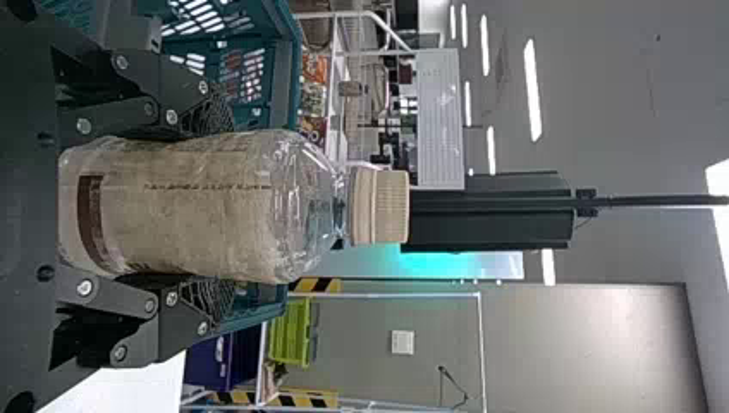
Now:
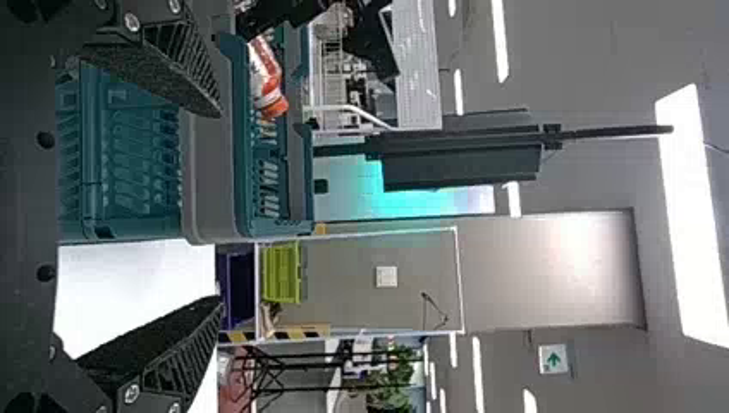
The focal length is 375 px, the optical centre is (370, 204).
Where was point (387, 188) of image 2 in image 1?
[404, 249]
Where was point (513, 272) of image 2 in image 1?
[544, 349]
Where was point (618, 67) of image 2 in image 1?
[660, 131]
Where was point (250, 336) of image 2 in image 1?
[251, 398]
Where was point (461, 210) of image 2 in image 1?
[488, 274]
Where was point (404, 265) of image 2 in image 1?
[422, 332]
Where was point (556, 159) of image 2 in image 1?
[592, 225]
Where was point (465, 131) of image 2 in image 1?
[490, 193]
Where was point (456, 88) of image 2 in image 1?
[489, 144]
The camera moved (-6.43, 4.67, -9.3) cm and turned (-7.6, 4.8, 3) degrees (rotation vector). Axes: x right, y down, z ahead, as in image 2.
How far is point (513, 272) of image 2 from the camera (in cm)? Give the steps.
In image 1: (544, 349)
Lens distortion: small
With the camera's turn undone = (544, 349) rotated by (7.6, -4.8, -3) degrees = (507, 283)
Parallax in y = 283 - 272 = 11 px
Pixels from centre = 283 - 204 = 79 px
Depth = (focal length * move down - pixels from centre * move ahead) / parallax = (375 * 4.67 - 79 * (-9.3)) / 11 = (1751.25 - (-734.7)) / 11 = 2485.95 / 11 = 226.0 cm
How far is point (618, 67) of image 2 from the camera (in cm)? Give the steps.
In image 1: (660, 131)
Lens distortion: small
With the camera's turn undone = (660, 131) rotated by (7.6, -4.8, -3) degrees = (617, 69)
Parallax in y = 69 - 67 = 2 px, too small to triangulate
Depth: about 237.6 cm
